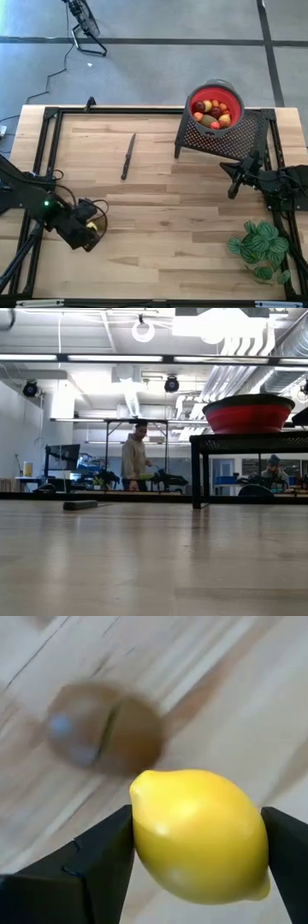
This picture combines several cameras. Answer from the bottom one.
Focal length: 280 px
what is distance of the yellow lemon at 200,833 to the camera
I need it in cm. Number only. 8.2
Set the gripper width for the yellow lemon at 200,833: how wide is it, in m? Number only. 0.043
